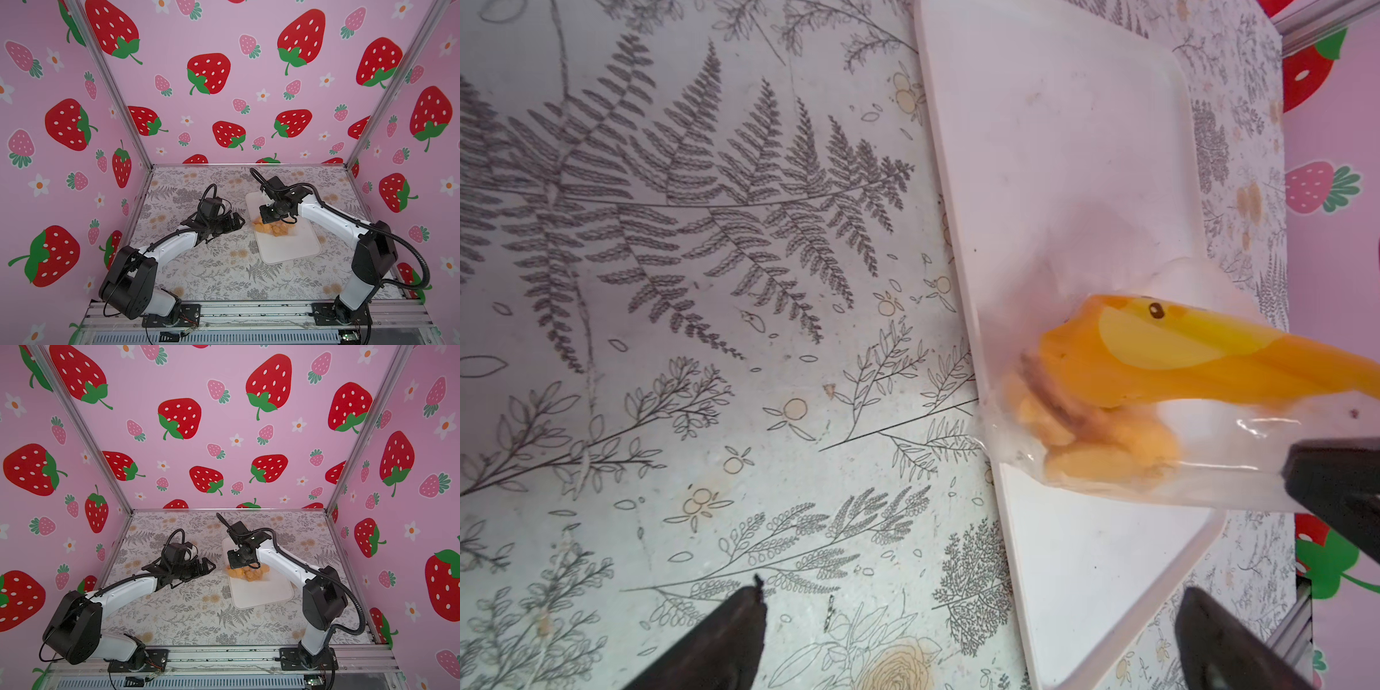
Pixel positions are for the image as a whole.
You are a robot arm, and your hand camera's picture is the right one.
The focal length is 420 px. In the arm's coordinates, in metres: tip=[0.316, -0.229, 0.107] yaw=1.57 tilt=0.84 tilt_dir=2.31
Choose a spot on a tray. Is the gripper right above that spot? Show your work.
Tray: pixel (1072, 135)
Spot straight below the gripper: (822, 511)
Gap right in the picture ≈ 0.152 m
Gap up in the picture ≈ 0.196 m
Picture right, in the arm's axes = (cos(yaw), sin(yaw)) = (cos(1.57), sin(1.57)) = (0.001, 1.000)
Picture up, in the arm's axes = (-sin(yaw), cos(yaw)) = (-1.000, 0.001)
Move = gap right × picture right + gap up × picture up = 0.152 × (0.001, 1.000) + 0.196 × (-1.000, 0.001) = (-0.196, 0.152) m
New position = tip + move = (0.316, -0.229) + (-0.196, 0.152) = (0.120, -0.077) m
Length of the move = √((-0.196)² + 0.152²) = 0.248 m
Lined up (within 0.02 m)? 0.248 ≥ 0.02, so no
